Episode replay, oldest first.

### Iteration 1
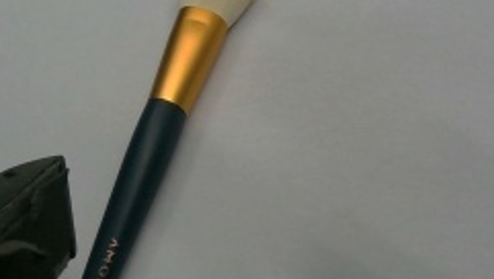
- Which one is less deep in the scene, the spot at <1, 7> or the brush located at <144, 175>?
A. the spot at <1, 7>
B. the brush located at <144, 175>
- B

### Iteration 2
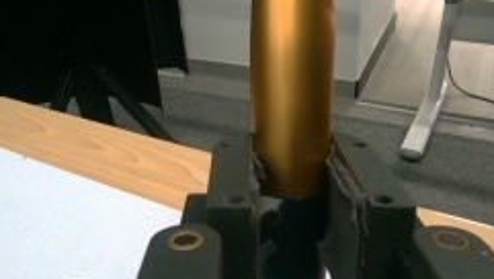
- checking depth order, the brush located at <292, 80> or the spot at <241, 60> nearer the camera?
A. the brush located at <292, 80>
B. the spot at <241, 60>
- A
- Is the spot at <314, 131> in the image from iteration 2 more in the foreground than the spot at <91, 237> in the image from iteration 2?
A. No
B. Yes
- B
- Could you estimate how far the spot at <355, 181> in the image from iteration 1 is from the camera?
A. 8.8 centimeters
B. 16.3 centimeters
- B
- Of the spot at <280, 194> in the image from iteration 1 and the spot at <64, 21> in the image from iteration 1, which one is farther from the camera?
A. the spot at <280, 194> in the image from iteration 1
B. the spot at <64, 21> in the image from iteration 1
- B
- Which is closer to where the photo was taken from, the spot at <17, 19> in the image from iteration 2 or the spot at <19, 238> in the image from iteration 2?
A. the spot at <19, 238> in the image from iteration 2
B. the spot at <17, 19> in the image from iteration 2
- A
